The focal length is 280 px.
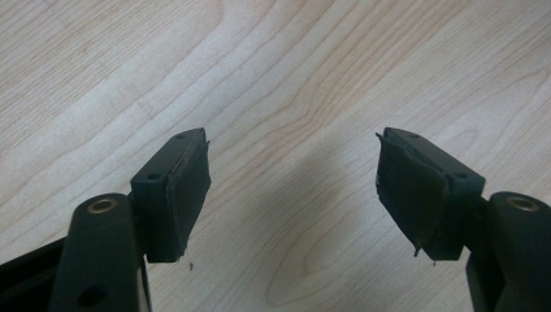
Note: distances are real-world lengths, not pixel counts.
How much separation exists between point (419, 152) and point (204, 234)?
0.098 metres

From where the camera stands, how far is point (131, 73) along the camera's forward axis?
0.454 ft

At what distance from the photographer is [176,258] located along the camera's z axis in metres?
0.079

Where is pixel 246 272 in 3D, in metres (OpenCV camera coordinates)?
(-0.014, 0.054, 0.131)

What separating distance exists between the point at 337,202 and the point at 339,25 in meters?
0.088

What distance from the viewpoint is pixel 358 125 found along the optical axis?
0.449 ft

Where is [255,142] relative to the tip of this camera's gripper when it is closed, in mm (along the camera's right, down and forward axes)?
(-14, -2, 28)

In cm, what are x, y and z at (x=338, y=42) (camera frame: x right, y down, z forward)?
(3.1, -5.7, 14.0)

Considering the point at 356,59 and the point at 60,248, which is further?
the point at 356,59

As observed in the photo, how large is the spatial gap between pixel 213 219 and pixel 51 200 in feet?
0.256

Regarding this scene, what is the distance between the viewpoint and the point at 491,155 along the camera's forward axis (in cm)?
13.6

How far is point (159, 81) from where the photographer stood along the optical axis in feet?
0.453

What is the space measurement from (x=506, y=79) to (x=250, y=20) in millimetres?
131

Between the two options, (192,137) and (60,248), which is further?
(192,137)

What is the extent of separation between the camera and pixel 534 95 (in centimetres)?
13.9

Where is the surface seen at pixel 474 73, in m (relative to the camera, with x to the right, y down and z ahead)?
(0.099, -0.041, 0.140)

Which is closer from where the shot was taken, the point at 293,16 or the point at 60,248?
the point at 60,248

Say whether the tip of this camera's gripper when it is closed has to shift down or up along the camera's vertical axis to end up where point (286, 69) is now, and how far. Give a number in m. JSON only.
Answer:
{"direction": "up", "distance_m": 0.038}

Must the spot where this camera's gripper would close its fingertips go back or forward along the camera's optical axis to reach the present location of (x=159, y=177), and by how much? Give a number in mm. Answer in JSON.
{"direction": "back", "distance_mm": 34}

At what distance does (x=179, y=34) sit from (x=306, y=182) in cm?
9.6

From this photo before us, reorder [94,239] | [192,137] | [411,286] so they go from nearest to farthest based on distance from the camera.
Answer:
1. [94,239]
2. [192,137]
3. [411,286]

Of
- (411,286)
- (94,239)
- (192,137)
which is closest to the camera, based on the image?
(94,239)

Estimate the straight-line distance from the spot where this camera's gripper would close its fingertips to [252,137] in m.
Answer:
0.033

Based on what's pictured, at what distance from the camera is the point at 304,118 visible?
13.7 centimetres

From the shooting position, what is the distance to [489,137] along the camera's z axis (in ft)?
0.450

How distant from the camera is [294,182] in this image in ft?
0.441

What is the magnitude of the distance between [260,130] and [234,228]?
4.8 centimetres
